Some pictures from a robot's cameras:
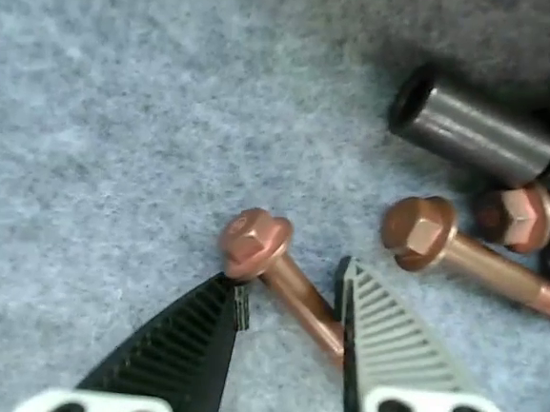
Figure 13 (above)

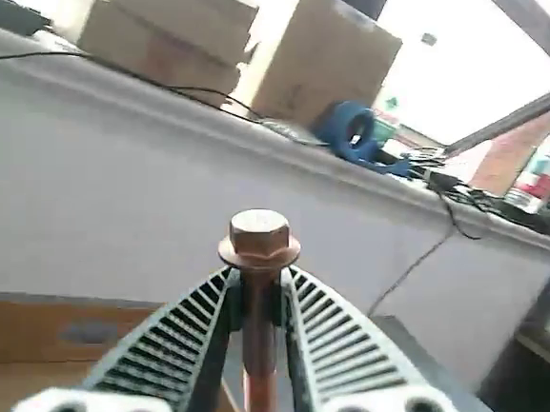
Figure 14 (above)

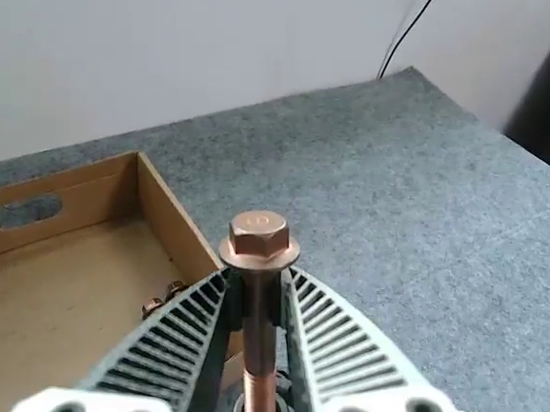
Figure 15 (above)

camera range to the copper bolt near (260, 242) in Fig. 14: 114 millimetres
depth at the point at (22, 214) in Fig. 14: 449 millimetres
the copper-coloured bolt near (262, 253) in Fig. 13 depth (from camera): 99 millimetres
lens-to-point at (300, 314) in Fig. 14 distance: 101 millimetres
